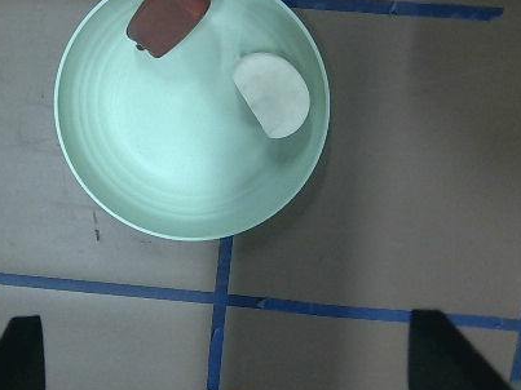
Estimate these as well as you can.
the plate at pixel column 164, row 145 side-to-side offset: 2.3 cm left
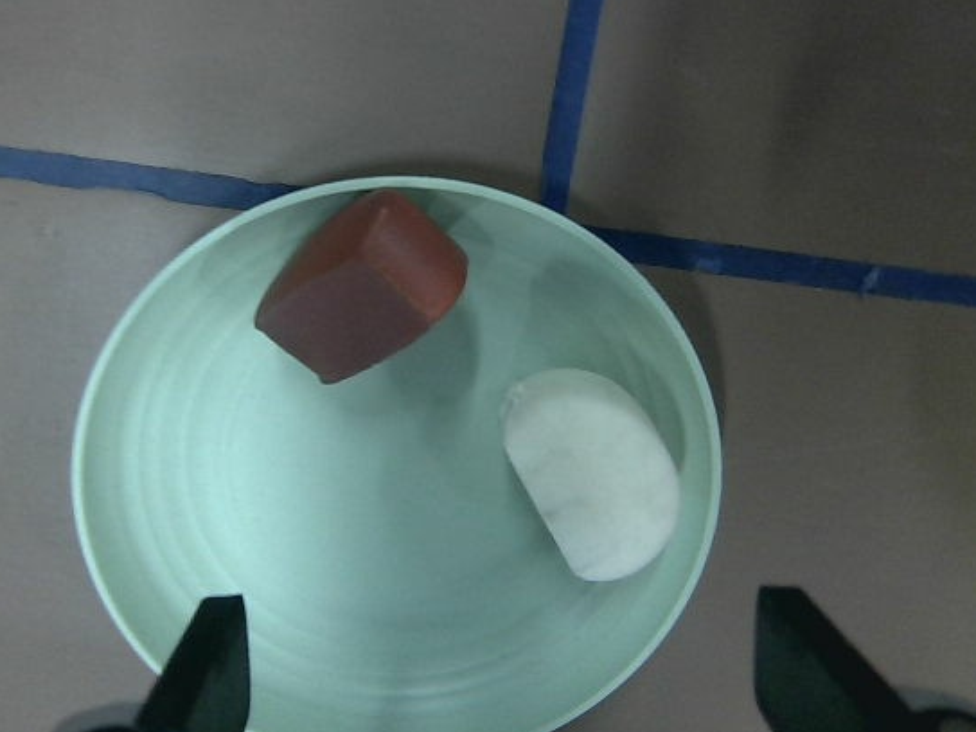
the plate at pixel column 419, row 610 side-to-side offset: 1.7 cm left
